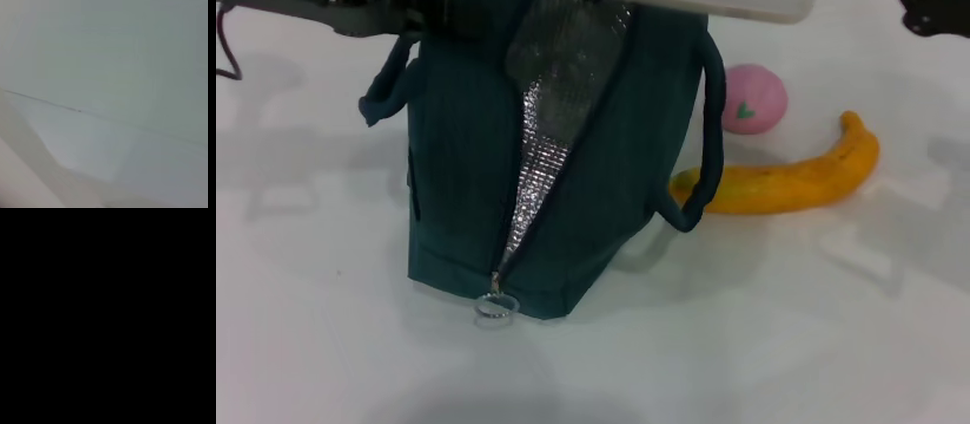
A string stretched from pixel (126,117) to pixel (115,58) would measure 7.5 inches.
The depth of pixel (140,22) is 22.7 inches.
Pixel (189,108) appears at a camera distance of 27.8 inches.
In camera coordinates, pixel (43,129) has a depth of 44.4 inches.
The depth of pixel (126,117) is 33.2 inches.
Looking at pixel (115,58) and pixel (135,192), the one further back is pixel (135,192).
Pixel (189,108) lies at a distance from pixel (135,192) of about 23.2 inches.
